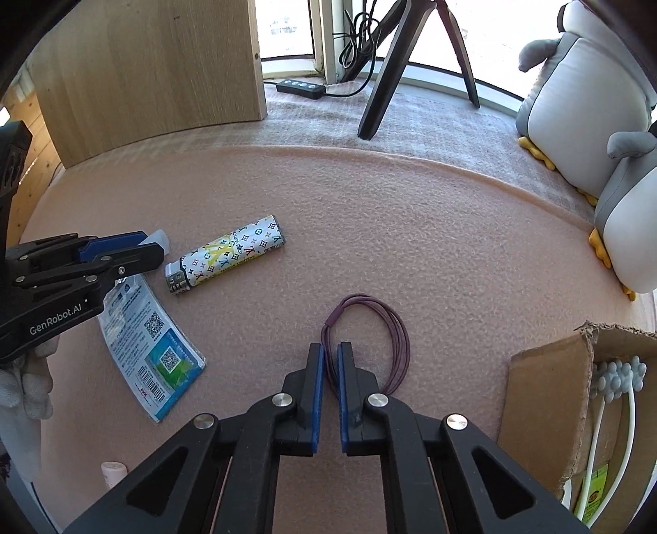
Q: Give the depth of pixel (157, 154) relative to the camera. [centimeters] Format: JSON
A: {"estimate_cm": 21.9}
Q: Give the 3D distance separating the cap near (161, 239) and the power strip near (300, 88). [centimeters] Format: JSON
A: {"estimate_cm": 22.9}
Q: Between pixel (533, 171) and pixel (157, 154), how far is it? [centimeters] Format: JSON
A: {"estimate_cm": 42.1}
